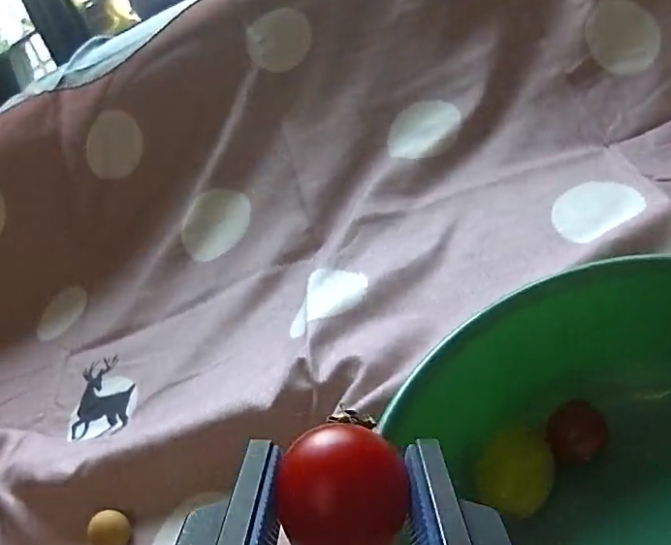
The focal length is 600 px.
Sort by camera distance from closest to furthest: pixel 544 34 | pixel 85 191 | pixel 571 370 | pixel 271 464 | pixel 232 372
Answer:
pixel 271 464
pixel 571 370
pixel 232 372
pixel 544 34
pixel 85 191

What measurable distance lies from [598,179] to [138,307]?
38.7 cm

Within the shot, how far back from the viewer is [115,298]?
0.53 meters

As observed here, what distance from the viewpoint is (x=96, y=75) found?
1.876ft

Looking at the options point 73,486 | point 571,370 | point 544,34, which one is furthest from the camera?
point 544,34

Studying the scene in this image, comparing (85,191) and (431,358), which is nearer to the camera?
(431,358)

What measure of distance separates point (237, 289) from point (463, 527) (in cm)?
38.9

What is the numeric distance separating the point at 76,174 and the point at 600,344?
0.53 meters

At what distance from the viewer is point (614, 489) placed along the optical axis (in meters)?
0.23

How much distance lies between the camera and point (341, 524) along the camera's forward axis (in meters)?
0.10

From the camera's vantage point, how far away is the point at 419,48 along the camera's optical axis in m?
0.52

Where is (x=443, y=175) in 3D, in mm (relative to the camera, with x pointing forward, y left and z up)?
(465, -85, 78)

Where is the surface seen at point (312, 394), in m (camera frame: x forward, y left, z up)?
(0.316, 0.012, -0.065)

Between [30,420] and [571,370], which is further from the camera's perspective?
[30,420]

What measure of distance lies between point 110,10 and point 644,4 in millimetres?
1135

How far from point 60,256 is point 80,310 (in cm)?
8.1

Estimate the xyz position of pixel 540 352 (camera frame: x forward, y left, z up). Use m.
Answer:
(0.252, -0.090, -0.035)

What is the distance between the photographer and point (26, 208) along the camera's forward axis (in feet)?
1.94

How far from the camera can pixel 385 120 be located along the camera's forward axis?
1.682ft

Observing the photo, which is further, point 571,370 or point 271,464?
point 571,370

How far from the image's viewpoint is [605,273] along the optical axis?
0.24 meters

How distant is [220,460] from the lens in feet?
1.07

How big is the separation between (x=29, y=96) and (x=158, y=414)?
1.338ft
